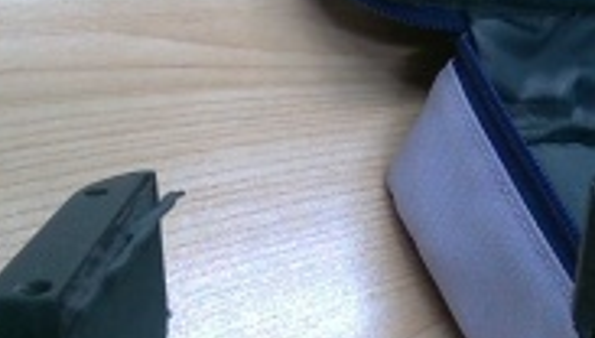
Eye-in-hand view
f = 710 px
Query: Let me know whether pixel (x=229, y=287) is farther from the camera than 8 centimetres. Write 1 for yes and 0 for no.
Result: 1
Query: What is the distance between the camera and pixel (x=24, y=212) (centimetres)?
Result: about 15.8 centimetres
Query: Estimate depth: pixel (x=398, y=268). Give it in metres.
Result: about 0.184 metres
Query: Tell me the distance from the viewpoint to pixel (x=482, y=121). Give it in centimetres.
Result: about 17.5 centimetres
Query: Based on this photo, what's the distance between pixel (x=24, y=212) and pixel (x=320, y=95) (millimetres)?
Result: about 91 millimetres
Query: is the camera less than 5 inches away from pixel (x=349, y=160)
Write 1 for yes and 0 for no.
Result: 0
